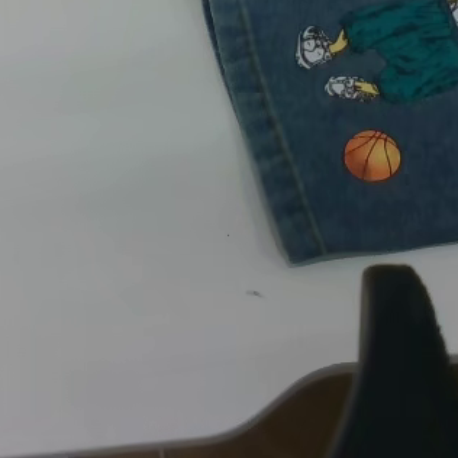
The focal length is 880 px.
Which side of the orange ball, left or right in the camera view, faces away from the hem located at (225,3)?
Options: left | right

right

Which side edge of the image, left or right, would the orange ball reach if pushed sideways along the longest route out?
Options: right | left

left

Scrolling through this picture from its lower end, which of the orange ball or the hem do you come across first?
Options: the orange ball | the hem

the orange ball

